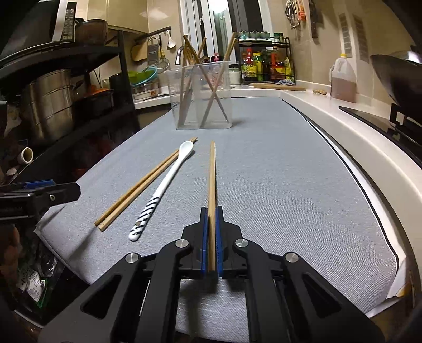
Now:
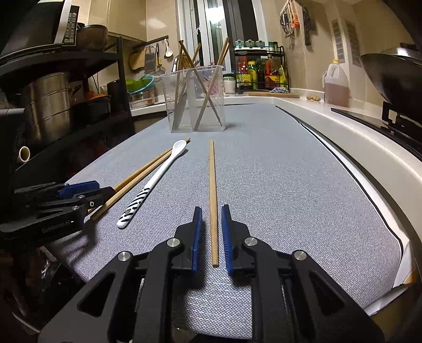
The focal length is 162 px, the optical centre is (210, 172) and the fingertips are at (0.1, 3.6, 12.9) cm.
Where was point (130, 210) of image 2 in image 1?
[141, 222]
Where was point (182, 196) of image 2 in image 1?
[192, 207]
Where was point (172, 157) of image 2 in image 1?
[179, 160]
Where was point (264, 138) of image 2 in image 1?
[272, 137]
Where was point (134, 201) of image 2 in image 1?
[144, 212]
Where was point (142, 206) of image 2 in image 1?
[152, 217]
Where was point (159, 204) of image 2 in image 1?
[169, 215]
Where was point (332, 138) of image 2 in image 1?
[338, 140]
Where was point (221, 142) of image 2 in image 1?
[229, 140]
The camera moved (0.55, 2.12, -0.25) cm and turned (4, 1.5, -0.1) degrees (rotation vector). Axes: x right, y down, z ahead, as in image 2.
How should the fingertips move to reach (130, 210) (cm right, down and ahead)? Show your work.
In image 1: (141, 222)
Lens distortion: noticeable, but triangulation still works here
Corrected for the turn = (141, 222) rotated by (-4, -1.5, 0.1) degrees = (134, 235)
Disparity in y = 235 - 210 = 25 px
Pixels from centre = 235 - 172 = 63 px
Depth = (focal length · move down - pixels from centre · move ahead) / disparity = (162 · 2.12 - 63 · (-0.25)) / 25 = (343.44 - (-15.75)) / 25 = 359.19 / 25 = 14.4 cm
Right of the camera ≈ -8.0 cm
Down from the camera ≈ 3.8 cm
Offset = (right, down, depth) - fingertips = (-8.0, 3.8, 14.4) - (0.1, 3.6, 12.9) = (-8.1, 0.2, 1.5) cm
Between the fingers? no
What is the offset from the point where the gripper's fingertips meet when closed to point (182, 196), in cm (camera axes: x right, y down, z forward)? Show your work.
In image 1: (192, 207)
Lens distortion: small
Corrected for the turn = (192, 207) rotated by (-4, -1.5, 0.1) degrees = (187, 219)
Disparity in y = 219 - 196 = 23 px
Pixels from centre = 219 - 172 = 47 px
Depth = (focal length · move down - pixels from centre · move ahead) / disparity = (162 · 2.12 - 47 · (-0.25)) / 23 = (343.44 - (-11.75)) / 23 = 355.19 / 23 = 15.4 cm
Right of the camera = (x - centre x) · depth / focal length = (182 - 210) · 15.4 / 162 = -2.7 cm
Down from the camera = (y - centre y) · depth / focal length = (196 - 172) · 15.4 / 162 = 2.3 cm
Offset = (right, down, depth) - fingertips = (-2.7, 2.3, 15.4) - (0.1, 3.6, 12.9) = (-2.8, -1.3, 2.5) cm
Between the fingers? no
